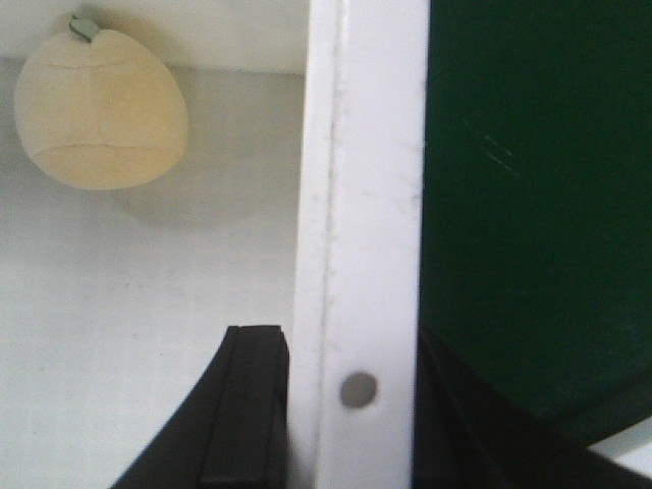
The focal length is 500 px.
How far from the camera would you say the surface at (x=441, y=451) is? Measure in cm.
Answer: 7.6
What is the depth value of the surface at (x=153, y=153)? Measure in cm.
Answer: 24.3
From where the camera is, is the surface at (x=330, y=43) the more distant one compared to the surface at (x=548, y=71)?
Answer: no
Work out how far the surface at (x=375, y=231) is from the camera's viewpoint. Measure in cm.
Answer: 8.0
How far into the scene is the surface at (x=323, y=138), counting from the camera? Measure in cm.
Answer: 8.3
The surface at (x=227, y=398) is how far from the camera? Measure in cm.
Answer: 8.5
